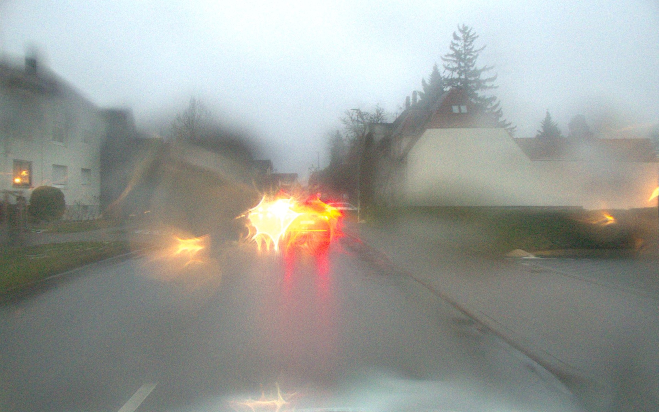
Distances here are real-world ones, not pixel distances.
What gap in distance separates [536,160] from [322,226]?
27.6m

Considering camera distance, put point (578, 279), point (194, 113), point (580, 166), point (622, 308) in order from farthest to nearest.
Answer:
point (194, 113), point (580, 166), point (578, 279), point (622, 308)

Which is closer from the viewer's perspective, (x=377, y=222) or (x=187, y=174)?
(x=377, y=222)

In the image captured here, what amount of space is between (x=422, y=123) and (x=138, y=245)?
30739mm

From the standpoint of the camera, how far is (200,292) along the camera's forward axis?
31.9 feet

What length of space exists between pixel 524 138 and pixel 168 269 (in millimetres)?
36591

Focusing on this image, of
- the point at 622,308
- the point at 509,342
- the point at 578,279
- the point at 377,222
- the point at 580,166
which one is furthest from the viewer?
the point at 580,166

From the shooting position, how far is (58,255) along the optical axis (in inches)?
557

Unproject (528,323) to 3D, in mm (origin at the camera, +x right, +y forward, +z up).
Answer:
(2531, 7233, -1502)

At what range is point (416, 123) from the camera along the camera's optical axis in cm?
4462

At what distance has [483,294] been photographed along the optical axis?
369 inches

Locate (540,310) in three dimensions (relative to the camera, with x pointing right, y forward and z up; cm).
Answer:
(289, 780, -145)

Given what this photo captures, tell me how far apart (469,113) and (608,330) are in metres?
38.3

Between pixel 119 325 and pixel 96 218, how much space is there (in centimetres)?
3801

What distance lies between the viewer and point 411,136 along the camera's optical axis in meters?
43.9

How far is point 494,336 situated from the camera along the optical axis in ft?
22.2

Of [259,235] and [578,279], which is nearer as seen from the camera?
[578,279]

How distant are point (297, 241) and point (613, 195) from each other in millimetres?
31689

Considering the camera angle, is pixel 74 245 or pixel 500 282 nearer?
pixel 500 282

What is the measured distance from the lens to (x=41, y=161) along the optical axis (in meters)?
35.2

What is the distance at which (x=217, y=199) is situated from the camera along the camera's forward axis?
7396 cm

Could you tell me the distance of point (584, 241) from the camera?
14805 mm

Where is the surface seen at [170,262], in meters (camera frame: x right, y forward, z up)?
(-4.41, 14.82, -1.52)
